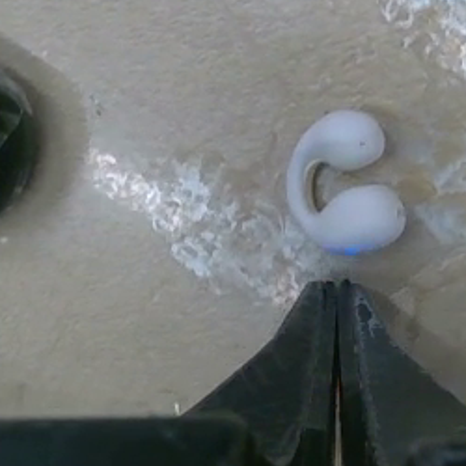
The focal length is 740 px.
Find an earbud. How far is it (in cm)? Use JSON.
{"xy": [360, 219], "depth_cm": 14.4}
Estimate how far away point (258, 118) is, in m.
0.150
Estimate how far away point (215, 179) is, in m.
0.153
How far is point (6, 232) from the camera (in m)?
0.159
